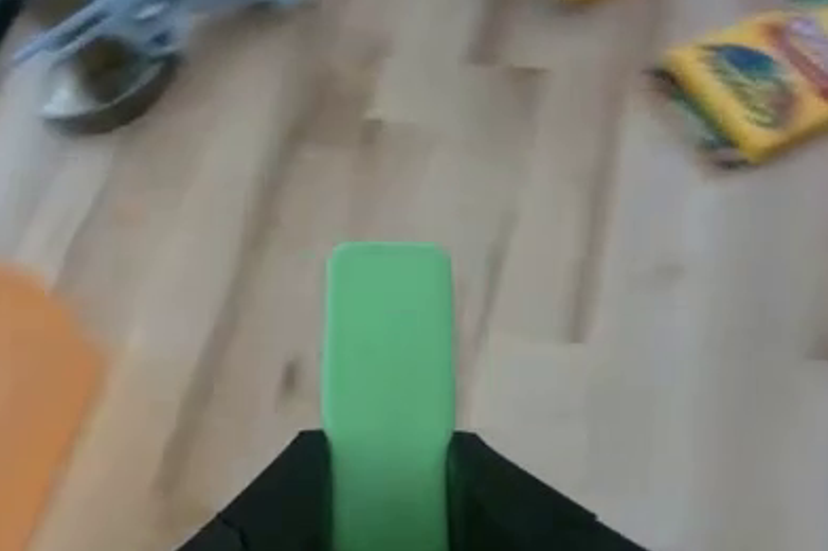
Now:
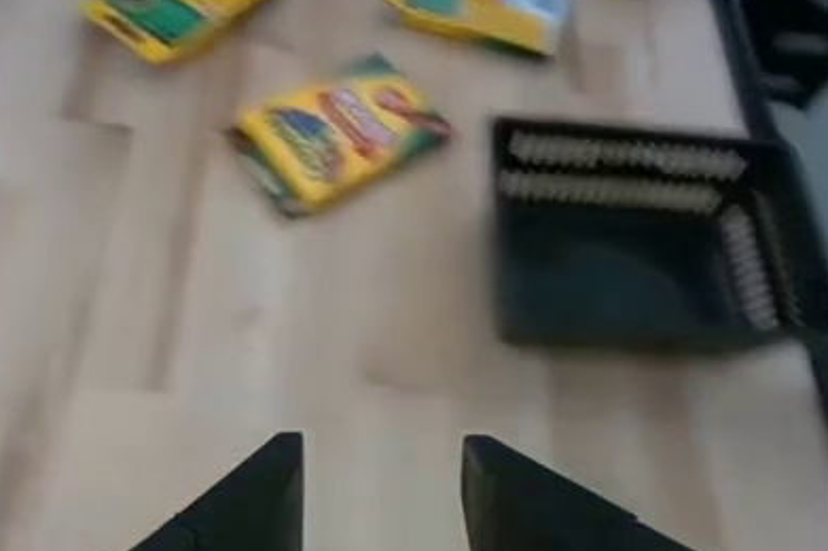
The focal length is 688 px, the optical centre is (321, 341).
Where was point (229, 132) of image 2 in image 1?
[651, 72]
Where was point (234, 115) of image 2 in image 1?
[656, 54]
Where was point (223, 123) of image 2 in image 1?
[643, 63]
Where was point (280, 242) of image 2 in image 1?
[711, 194]
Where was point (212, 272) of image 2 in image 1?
[633, 223]
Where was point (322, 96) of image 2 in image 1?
[772, 29]
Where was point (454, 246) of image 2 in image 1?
out of view
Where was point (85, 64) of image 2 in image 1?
[494, 5]
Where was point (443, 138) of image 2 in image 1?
out of view
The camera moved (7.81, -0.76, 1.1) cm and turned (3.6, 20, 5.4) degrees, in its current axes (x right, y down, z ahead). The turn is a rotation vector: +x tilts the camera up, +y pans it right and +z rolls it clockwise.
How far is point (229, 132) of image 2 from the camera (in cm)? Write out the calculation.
Same point in image 1: (651, 72)
Lens distortion: small
Without the rotation = (651, 72) rotated by (-3.6, -20, -5.4) degrees = (364, 126)
Parallax in x = 364 - 229 = 135 px
Pixels from centre = 364 - 321 = 43 px
Depth = (focal length * move right - pixels from centre * move ahead) / parallax = (688 * 7.81 - 43 * 1.1) / 135 = (5373.28 - 47.3) / 135 = 5325.98 / 135 = 39.5 cm
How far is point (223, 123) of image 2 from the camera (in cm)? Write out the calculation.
Same point in image 1: (643, 63)
Lens distortion: small
Without the rotation = (643, 63) rotated by (-3.6, -20, -5.4) degrees = (357, 118)
Parallax in x = 357 - 223 = 134 px
Pixels from centre = 357 - 321 = 36 px
Depth = (focal length * move right - pixels from centre * move ahead) / parallax = (688 * 7.81 - 36 * 1.1) / 134 = (5373.28 - 39.6) / 134 = 5333.68 / 134 = 39.8 cm
